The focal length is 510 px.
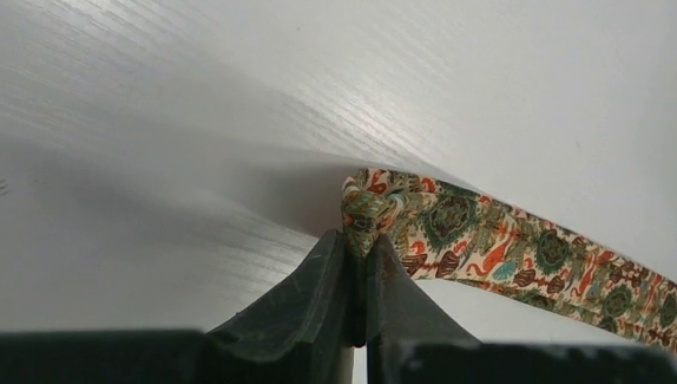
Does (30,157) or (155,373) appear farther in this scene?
(30,157)

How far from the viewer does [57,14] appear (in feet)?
0.414

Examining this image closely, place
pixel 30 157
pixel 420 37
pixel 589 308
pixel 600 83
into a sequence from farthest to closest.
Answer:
pixel 589 308, pixel 600 83, pixel 420 37, pixel 30 157

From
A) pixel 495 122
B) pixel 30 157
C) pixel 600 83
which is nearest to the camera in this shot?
pixel 30 157

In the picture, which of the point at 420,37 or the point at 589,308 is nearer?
the point at 420,37

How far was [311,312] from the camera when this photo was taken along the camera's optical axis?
0.088 meters

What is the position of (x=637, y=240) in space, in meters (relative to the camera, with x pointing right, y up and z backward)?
(0.219, -0.035, -0.357)

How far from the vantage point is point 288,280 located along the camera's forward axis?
0.344 ft

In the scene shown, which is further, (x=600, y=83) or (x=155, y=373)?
(x=600, y=83)

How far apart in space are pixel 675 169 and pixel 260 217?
33.9cm

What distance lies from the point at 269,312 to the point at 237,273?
89mm

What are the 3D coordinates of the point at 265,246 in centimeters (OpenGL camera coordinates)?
(-2.4, -1.8, -17.8)

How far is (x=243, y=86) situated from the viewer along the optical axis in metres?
0.157

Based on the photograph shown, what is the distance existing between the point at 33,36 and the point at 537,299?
268 mm

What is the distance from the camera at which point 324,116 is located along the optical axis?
176mm

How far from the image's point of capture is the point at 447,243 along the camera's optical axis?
0.736 feet

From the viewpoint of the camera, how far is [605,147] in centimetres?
29.4

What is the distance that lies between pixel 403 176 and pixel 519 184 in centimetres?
8.5

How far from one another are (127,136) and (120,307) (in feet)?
0.166

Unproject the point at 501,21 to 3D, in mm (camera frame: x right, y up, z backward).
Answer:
(70, 73, -213)

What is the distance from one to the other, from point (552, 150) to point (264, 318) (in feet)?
0.726

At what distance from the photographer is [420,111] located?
0.659 ft

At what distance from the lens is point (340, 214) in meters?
0.193
